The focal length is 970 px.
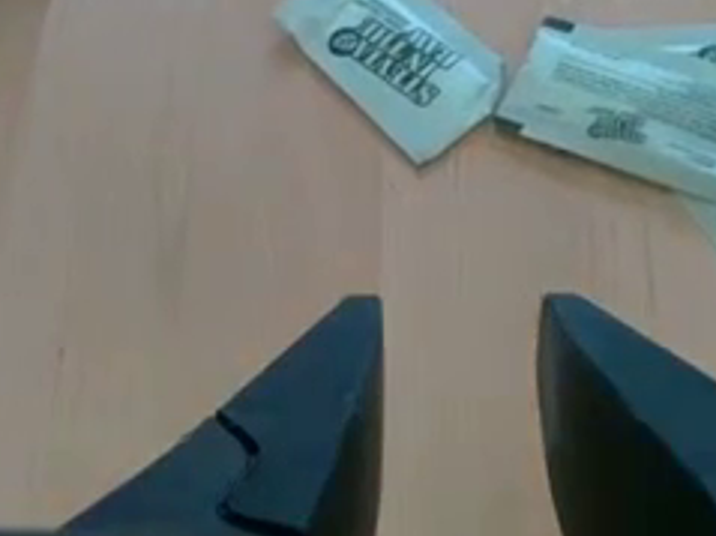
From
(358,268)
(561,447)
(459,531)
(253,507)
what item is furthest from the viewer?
(358,268)

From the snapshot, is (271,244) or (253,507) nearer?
(253,507)

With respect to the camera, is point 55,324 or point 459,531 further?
point 55,324

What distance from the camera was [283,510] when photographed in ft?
0.208

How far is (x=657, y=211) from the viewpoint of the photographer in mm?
217

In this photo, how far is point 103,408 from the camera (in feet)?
0.686

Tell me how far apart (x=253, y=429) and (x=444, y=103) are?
0.171 metres

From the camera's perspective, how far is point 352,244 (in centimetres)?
22.0

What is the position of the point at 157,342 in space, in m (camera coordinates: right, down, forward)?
(-0.044, 0.016, 0.215)

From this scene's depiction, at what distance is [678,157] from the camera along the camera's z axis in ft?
0.715

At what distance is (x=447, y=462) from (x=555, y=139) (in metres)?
0.080

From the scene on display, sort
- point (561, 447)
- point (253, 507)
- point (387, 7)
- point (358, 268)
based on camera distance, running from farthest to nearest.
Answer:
1. point (387, 7)
2. point (358, 268)
3. point (561, 447)
4. point (253, 507)

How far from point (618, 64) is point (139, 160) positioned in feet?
0.391

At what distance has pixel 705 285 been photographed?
20.8 cm

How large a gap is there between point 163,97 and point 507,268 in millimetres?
98

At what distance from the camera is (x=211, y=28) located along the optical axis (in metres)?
0.252

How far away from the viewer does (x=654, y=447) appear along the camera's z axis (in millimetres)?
71

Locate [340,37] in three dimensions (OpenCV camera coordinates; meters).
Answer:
(-0.005, -0.060, 0.247)

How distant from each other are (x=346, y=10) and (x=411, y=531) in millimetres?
133

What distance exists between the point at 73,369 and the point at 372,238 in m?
0.072

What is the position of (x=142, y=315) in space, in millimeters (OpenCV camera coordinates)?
(-48, 10, 218)

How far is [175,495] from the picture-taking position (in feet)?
0.213

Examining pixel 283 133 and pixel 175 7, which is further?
pixel 175 7
